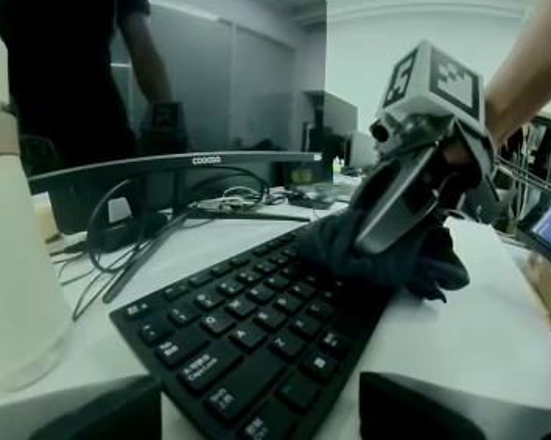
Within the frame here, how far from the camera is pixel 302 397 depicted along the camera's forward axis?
8.8 centimetres

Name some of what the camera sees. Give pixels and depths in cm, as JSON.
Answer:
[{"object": "cloth", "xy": [400, 263], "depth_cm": 16.9}]

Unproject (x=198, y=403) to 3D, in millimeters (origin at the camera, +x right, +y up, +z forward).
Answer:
(-34, -80, 81)

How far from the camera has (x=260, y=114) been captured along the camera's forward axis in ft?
1.22

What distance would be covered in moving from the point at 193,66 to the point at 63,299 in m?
0.29

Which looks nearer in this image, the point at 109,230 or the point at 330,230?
the point at 330,230

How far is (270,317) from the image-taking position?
122mm

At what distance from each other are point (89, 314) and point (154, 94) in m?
0.24

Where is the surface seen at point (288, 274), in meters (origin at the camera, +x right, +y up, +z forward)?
(0.010, -0.041, 0.175)

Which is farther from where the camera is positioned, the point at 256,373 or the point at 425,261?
the point at 425,261

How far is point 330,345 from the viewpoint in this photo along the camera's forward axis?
118 millimetres

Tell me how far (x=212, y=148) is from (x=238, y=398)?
0.971 ft

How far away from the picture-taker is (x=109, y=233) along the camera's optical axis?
0.934 ft

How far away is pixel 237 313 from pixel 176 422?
66 millimetres

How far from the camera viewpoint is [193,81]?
27.1 cm

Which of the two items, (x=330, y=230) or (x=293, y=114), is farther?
(x=293, y=114)

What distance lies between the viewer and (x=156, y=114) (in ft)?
0.80

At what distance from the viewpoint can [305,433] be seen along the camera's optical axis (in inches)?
2.97
